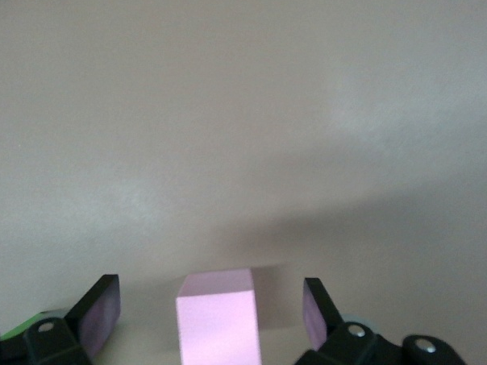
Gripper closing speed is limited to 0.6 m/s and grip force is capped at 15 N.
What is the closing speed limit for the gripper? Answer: 0.6 m/s
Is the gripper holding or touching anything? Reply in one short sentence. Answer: The pink block is between the open fingers, but they don't appear to be touching it.
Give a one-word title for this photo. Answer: Block
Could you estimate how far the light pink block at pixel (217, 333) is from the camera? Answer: 0.235 meters.
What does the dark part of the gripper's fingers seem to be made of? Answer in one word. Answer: Plastic
